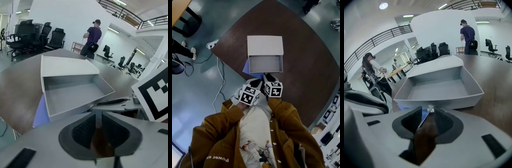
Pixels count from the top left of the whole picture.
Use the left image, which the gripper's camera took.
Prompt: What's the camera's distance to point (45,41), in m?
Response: Around 1.821 m.

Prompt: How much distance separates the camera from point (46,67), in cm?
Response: Around 21.7 cm.

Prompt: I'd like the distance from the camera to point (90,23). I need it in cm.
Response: Around 183.5 cm.

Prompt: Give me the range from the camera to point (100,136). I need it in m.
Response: Around 0.158 m.

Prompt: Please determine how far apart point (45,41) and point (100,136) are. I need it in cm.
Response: Around 267.6 cm.

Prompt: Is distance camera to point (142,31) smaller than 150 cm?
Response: No.

